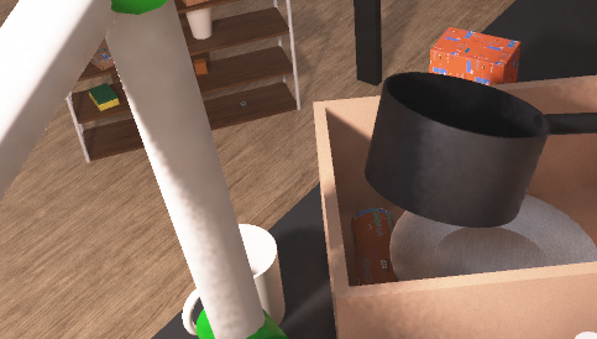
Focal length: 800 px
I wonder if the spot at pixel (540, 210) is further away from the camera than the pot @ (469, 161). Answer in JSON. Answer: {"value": true}
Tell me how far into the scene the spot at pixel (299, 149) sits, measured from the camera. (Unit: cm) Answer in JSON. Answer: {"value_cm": 229.8}
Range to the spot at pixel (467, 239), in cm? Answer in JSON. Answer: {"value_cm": 93.3}
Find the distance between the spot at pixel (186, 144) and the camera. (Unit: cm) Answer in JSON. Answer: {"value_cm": 56.8}
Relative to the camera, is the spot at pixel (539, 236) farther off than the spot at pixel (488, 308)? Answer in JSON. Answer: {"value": true}
